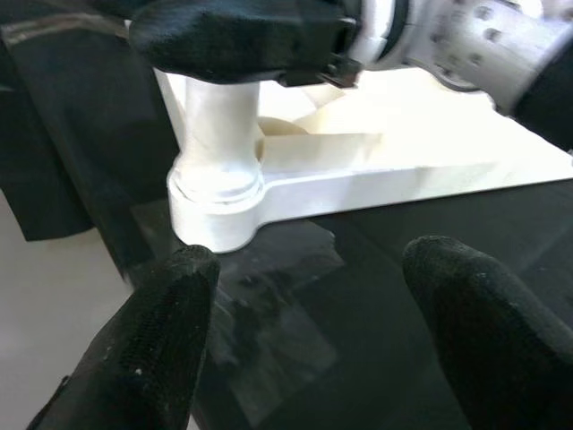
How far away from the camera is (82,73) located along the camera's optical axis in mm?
328

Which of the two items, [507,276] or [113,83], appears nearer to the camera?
[507,276]

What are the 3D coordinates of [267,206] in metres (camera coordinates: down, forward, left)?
(-0.006, 0.231, 0.015)

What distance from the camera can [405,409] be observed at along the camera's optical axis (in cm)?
16.5

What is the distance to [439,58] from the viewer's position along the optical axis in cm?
18.9

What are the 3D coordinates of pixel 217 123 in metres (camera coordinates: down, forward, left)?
(-0.044, 0.173, 0.035)

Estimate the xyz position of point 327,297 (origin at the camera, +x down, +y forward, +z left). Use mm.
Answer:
(47, 208, -21)

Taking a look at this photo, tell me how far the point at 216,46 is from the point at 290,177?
0.135 meters

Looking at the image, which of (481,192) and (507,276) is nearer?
(507,276)

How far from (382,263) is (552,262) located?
0.513ft

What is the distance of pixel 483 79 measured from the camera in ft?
0.576

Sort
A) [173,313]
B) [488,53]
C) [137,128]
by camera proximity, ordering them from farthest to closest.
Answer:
[137,128] → [488,53] → [173,313]

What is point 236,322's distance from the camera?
7.31 inches

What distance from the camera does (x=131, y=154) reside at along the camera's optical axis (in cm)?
26.0

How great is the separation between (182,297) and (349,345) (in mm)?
132

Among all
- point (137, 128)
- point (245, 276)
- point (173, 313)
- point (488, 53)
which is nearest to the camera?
point (173, 313)

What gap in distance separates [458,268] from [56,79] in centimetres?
35.8

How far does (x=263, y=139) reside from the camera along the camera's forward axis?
217 millimetres

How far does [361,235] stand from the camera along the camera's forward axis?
0.256 metres

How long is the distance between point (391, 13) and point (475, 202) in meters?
0.220

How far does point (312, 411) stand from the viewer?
15.9cm

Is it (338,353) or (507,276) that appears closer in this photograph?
(507,276)

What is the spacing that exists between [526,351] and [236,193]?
0.155 m
